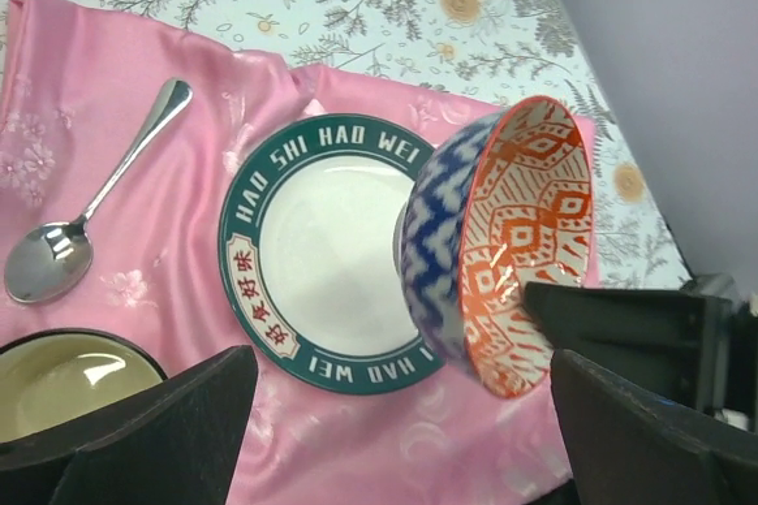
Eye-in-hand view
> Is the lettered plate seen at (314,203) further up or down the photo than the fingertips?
up
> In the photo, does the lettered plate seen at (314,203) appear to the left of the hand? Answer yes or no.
yes
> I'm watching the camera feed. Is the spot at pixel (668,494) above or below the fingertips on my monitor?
below
